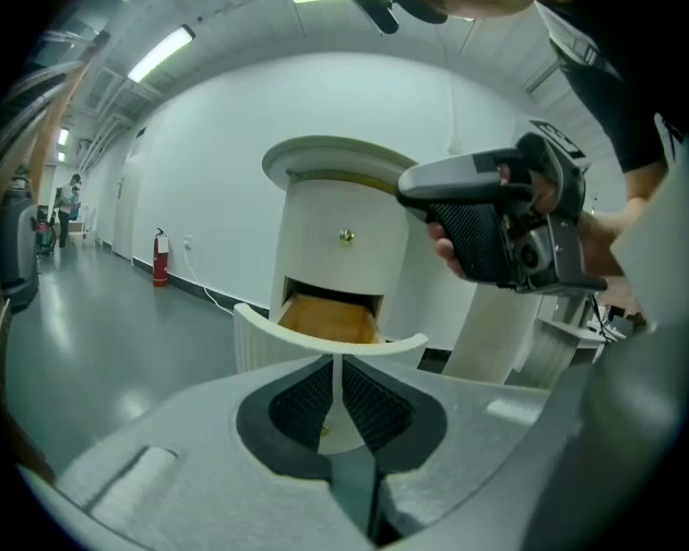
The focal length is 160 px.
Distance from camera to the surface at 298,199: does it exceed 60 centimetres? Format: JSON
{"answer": false}

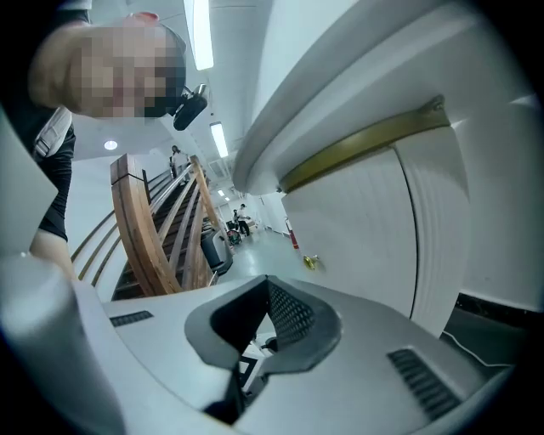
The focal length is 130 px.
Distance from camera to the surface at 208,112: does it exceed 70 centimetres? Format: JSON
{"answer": true}

